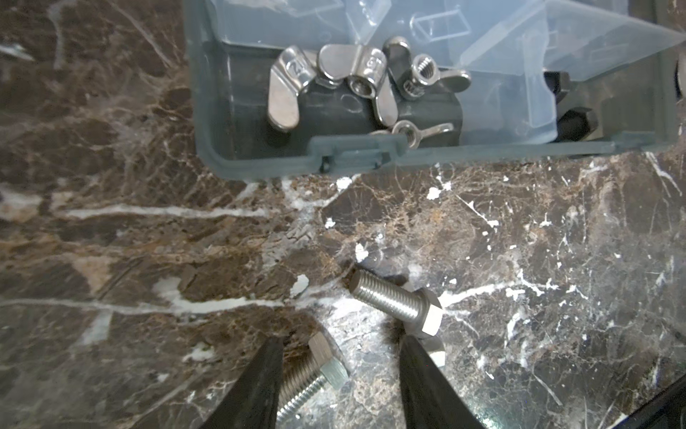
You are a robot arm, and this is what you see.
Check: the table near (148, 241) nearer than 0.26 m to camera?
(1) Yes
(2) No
1
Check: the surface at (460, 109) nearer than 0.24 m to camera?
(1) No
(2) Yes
2
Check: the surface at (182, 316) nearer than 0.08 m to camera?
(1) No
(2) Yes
1
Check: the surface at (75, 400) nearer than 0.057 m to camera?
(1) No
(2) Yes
1
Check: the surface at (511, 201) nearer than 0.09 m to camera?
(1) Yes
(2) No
2
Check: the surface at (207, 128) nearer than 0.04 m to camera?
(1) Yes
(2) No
2
